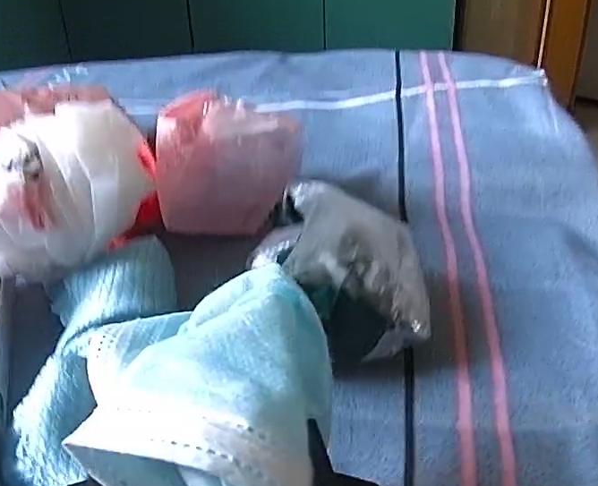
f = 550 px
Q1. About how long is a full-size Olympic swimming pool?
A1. 50 metres

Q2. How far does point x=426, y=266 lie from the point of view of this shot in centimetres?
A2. approximately 24.9 centimetres

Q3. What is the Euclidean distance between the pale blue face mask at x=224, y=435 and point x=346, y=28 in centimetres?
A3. approximately 176.7 centimetres

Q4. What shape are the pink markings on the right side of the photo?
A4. They are long, narrow stripes running side by side.

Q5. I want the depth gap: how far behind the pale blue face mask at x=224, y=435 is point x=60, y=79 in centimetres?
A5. approximately 35.9 centimetres

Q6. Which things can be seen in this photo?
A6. A face mask, plastic bags, a light blue knitted item and a blue-grey cloth

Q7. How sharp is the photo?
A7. Rather soft and slightly blurry

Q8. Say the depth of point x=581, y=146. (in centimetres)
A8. approximately 29.2 centimetres

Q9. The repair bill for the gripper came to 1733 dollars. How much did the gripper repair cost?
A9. The gripper repair cost 1733 dollars.

